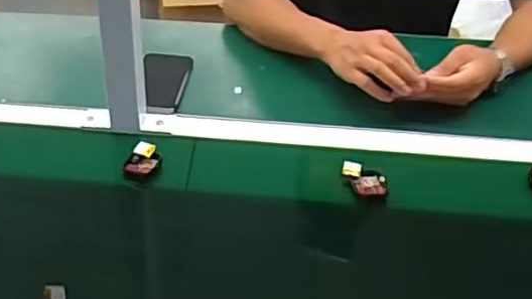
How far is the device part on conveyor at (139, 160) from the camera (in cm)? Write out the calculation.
Edges: (142, 140), (142, 180)
Physical span ≈ 4.7 cm
Span in pixels = 180 - 140 = 40 px
Focal length ≈ 610 px
Depth = focal length · physical span / span in pixels = 610 · 4.7 / 40 = 71.7 cm
